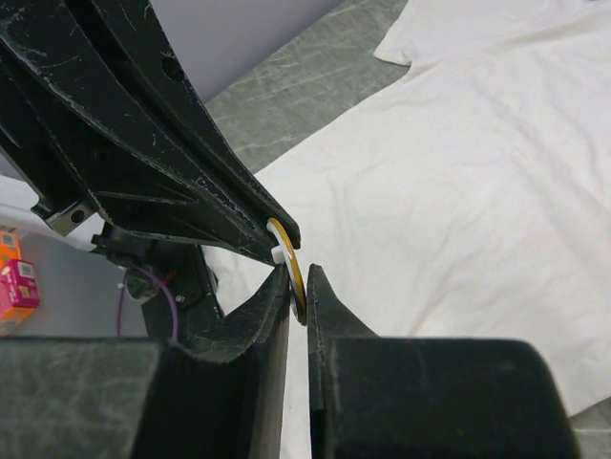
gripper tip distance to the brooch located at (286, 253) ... 11 millimeters
